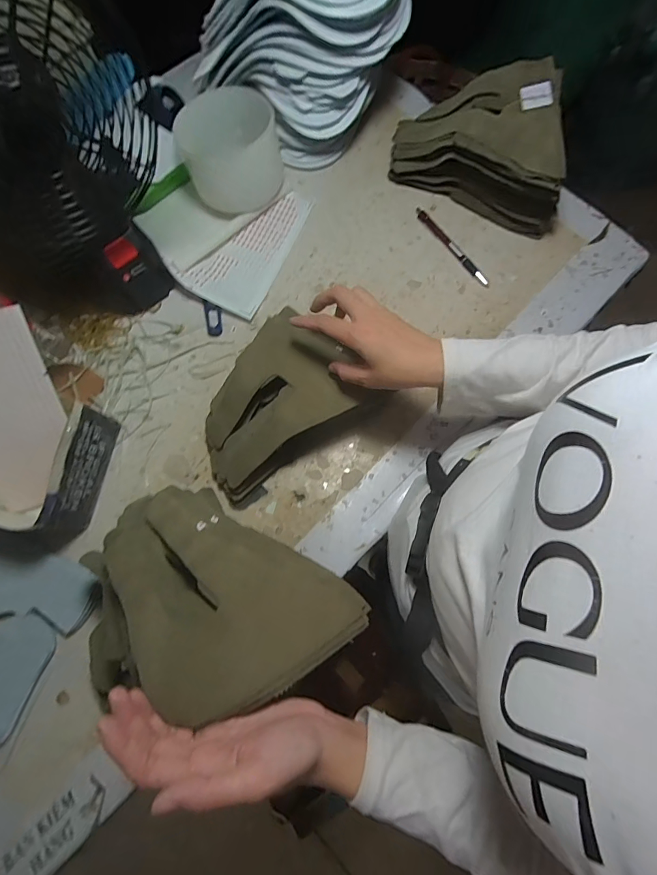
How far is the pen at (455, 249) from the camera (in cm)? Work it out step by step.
Opposite edges: (416, 208), (488, 286)
Real size parallel to the image plane ≈ 14.3 cm
Size in the image = √((488 − 416)² + (286 − 208)²) = 106 px
Focal length ≈ 410 px
Depth = focal length × real size / size in the image = 410 × 14.3 / 106 = 55.3 cm
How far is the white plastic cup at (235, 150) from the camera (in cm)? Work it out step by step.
Opposite edges: (228, 86), (228, 216)
Real size parallel to the image plane ≈ 17.2 cm
Size in the image = 216 − 86 = 130 px
Depth = focal length × real size / size in the image = 410 × 17.2 / 130 = 54.2 cm
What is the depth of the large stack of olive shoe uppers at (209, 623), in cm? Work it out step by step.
Opposite edges: (101, 607), (368, 607)
Real size parallel to the image plane ≈ 20.8 cm
Size in the image = 368 − 101 = 267 px
Depth = focal length × real size / size in the image = 410 × 20.8 / 267 = 31.9 cm
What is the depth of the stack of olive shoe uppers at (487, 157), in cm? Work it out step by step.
Opposite edges: (524, 60), (524, 235)
Real size parallel to the image plane ≈ 22.3 cm
Size in the image = 235 − 60 = 175 px
Depth = focal length × real size / size in the image = 410 × 22.3 / 175 = 52.2 cm
